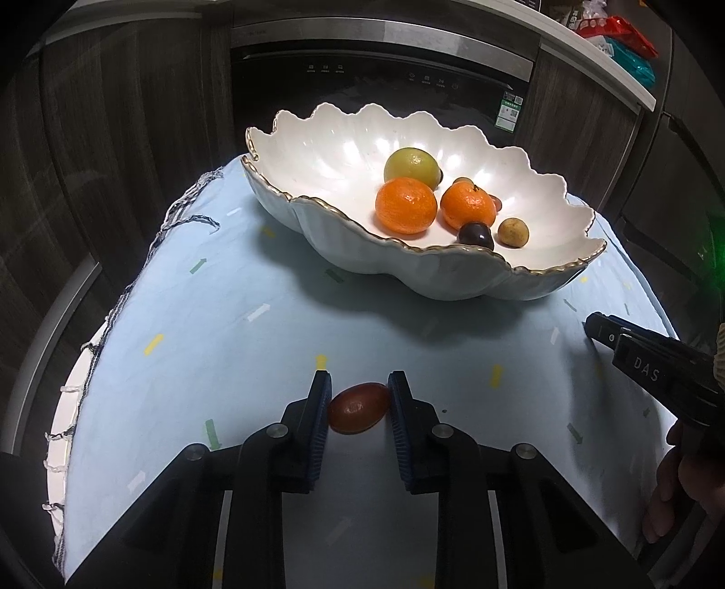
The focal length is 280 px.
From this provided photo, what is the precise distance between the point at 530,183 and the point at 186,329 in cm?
32.2

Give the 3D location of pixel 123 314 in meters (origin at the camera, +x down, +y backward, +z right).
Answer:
(0.004, -0.128, -0.148)

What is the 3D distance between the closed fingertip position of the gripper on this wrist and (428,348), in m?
0.043

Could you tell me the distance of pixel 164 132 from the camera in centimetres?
31.0

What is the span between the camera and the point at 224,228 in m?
0.192

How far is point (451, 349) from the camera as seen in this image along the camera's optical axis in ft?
0.478

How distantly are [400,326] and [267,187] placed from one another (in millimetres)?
101

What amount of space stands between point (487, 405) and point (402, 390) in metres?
0.059

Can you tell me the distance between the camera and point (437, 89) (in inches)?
15.03

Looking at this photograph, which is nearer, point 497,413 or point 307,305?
point 497,413

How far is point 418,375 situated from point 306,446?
0.259 feet

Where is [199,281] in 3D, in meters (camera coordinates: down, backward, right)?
(-0.018, -0.156, -0.102)

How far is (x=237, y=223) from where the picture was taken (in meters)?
0.197

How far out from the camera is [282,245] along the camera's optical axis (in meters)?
0.184

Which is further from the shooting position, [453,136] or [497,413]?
[453,136]

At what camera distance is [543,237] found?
0.197m

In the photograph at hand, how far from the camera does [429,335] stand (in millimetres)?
150

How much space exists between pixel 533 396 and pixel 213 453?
15.7 cm

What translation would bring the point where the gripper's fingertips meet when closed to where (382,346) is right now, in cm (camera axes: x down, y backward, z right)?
(-1.5, -1.2, 1.3)

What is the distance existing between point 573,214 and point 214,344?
283 millimetres

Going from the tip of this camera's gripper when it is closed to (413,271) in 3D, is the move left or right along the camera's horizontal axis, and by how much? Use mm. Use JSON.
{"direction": "right", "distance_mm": 23}

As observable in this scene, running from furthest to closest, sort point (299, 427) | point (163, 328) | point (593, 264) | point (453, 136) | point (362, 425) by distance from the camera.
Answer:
point (453, 136) > point (593, 264) > point (163, 328) > point (362, 425) > point (299, 427)

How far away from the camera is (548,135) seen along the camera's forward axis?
1.298 ft

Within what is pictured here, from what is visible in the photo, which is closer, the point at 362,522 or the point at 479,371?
the point at 362,522

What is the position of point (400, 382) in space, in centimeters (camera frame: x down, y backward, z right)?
(3.0, -10.8, 1.7)

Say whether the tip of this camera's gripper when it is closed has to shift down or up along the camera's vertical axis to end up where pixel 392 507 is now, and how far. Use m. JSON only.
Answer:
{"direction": "down", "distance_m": 0.048}

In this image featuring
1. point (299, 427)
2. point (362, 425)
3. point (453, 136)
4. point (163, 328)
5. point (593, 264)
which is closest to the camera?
point (299, 427)
